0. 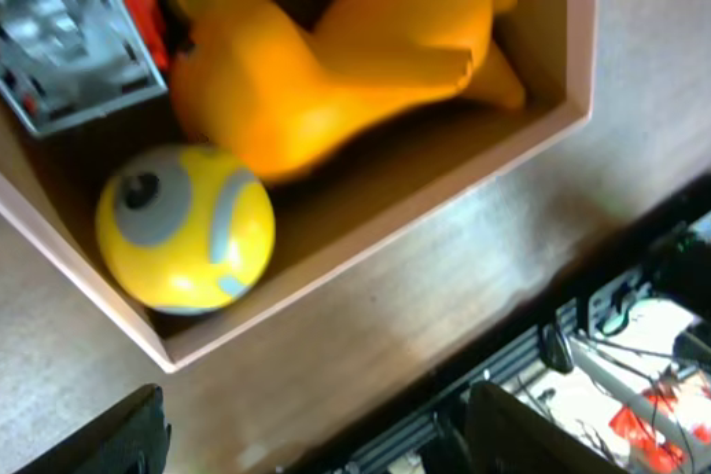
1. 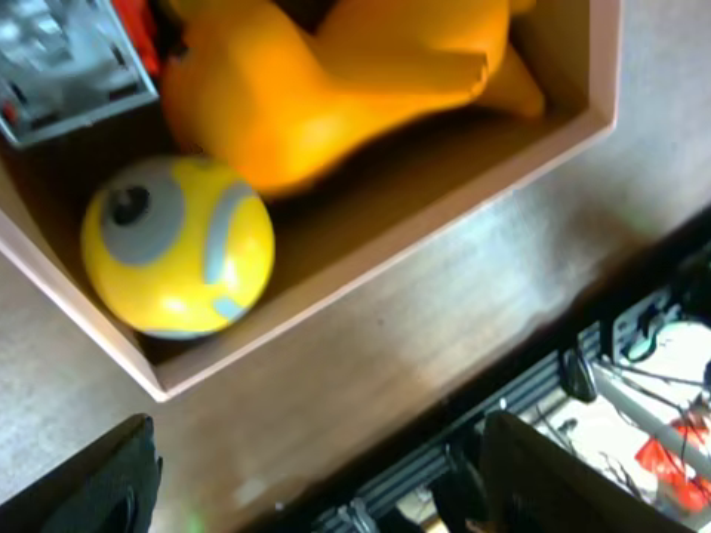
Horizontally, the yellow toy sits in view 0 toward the left.
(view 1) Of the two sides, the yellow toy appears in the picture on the left.
